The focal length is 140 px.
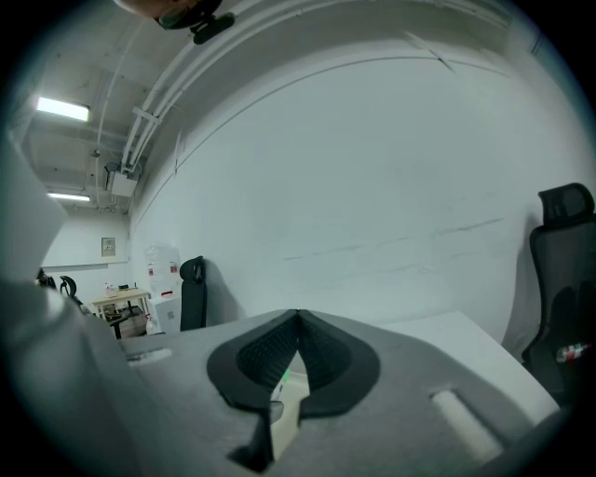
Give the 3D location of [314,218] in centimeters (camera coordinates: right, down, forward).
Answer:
(6.2, -8.8, 58.8)

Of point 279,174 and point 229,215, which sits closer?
point 279,174

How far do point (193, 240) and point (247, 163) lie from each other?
71.4 cm

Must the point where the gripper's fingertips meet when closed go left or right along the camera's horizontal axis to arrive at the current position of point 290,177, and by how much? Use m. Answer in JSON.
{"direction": "left", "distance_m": 0.038}

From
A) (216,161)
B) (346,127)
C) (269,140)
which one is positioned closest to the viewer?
(346,127)

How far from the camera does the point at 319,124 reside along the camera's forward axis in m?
0.58

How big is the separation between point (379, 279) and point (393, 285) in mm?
60

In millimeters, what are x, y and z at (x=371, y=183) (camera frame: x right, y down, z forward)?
(284, -223, 500)

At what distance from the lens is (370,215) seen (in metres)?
0.50

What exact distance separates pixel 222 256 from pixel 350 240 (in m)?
0.73

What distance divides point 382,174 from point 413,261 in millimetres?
356

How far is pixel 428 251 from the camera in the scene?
0.41 m

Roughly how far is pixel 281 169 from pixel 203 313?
87.5 cm

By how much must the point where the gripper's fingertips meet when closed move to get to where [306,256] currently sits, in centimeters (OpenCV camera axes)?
(3.8, 2.2, 49.1)

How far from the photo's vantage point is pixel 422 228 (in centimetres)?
42.6

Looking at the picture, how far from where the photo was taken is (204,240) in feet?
2.86

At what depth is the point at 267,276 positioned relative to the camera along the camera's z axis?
2.206ft

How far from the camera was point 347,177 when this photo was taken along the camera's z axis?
53.5 cm

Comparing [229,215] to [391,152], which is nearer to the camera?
[391,152]

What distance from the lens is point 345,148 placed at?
21.06 inches

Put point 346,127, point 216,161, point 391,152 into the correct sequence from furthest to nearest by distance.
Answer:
point 216,161 > point 346,127 > point 391,152

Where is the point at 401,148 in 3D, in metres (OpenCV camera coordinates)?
(0.424, -0.376, 0.445)

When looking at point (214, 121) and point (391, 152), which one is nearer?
point (391, 152)

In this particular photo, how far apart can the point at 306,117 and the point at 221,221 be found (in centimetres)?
77.0

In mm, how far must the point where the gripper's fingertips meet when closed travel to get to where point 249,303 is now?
737

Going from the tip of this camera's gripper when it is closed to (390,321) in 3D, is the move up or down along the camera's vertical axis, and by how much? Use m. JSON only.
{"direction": "down", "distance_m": 0.277}

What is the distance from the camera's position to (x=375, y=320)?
0.48 metres
